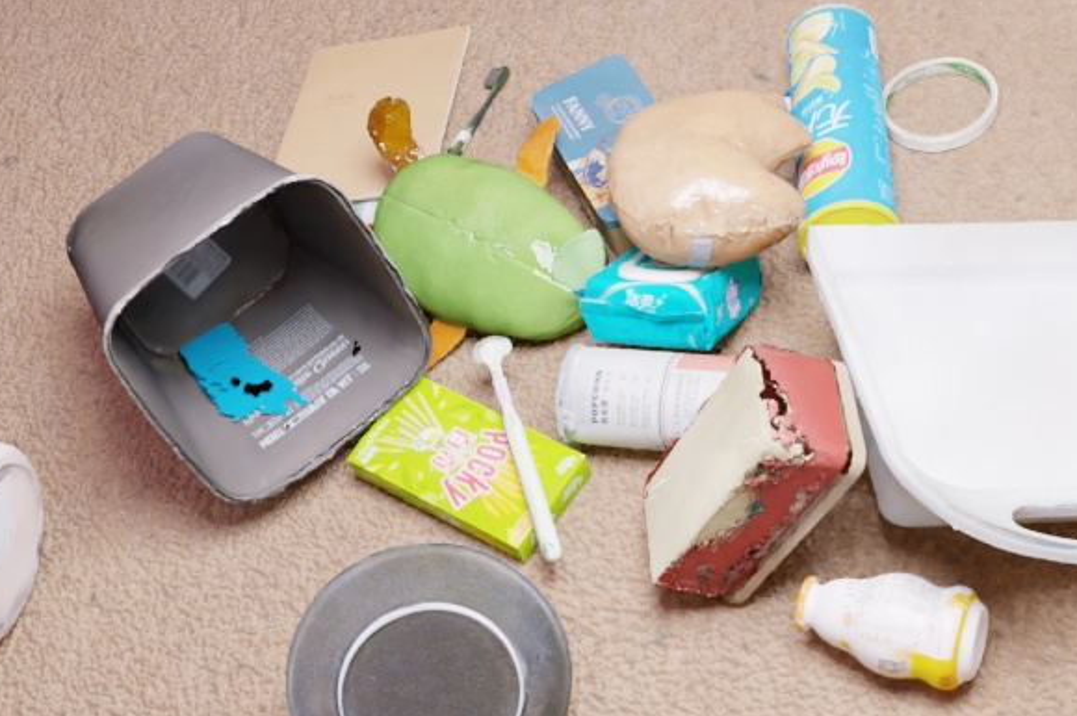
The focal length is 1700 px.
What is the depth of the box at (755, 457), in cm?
104.1
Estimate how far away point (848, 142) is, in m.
1.212
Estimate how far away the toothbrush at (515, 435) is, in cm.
117.1
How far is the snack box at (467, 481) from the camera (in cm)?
120.1
